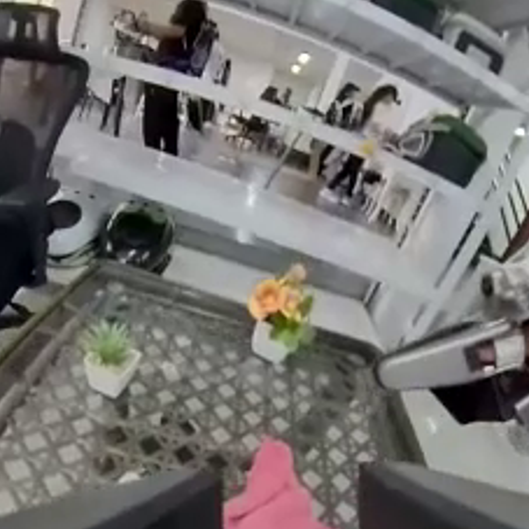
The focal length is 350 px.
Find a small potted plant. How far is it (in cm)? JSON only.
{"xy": [113, 360], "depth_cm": 39.0}
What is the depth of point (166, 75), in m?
1.00
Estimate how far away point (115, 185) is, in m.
1.17
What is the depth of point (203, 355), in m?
0.55
